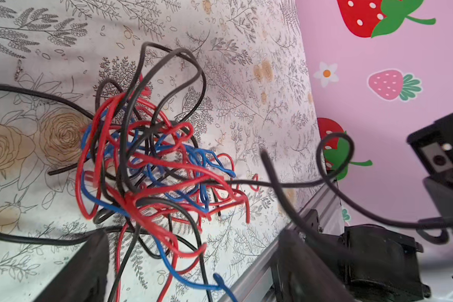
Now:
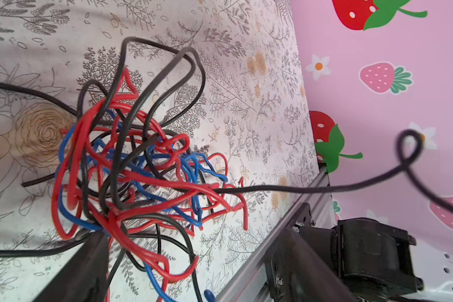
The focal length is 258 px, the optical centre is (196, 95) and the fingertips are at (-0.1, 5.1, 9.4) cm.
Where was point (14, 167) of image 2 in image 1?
[37, 165]
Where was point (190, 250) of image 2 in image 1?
[198, 241]
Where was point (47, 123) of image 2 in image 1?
[67, 126]
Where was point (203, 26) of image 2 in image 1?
[210, 36]
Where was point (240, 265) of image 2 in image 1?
[245, 267]
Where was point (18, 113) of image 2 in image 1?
[42, 116]
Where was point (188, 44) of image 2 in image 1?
[196, 53]
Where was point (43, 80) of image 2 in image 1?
[64, 87]
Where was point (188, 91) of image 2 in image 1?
[194, 96]
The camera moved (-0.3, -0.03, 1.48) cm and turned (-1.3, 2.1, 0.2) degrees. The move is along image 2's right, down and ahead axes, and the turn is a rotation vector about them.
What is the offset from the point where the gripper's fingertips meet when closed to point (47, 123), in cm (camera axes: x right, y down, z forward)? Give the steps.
Match in image 1: (67, 126)
Lens distortion: small
Corrected for the turn = (67, 126) rotated by (1.3, -2.1, -0.2) degrees = (55, 121)
Shift in x = 55 - 47 = 8 px, too small to triangulate
Depth by eye ~ 16.5 cm
Right of the camera = (x - centre x) * depth / focal length = (47 - 196) * 16.5 / 258 = -9.5 cm
Down from the camera = (y - centre y) * depth / focal length = (123 - 95) * 16.5 / 258 = 1.8 cm
From the fingertips = (right, down, depth) - fingertips = (-9.5, 1.8, 16.5) - (-0.1, 5.1, 9.4) = (-9.4, -3.3, 7.1) cm
Is that point where the fingertips would close? no
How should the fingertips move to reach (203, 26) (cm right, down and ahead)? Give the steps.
Match in image 1: (210, 36)
Lens distortion: small
Corrected for the turn = (210, 36) rotated by (1.3, -2.1, -0.2) degrees = (200, 30)
Shift in y = 30 - 26 = 4 px, too small to triangulate
Depth by eye ~ 32.2 cm
Right of the camera ~ 0.9 cm
Down from the camera ~ -8.1 cm
From the fingertips = (right, down, depth) - fingertips = (0.9, -8.1, 32.2) - (-0.1, 5.1, 9.4) = (1.0, -13.2, 22.8) cm
Is that point where the fingertips would close? no
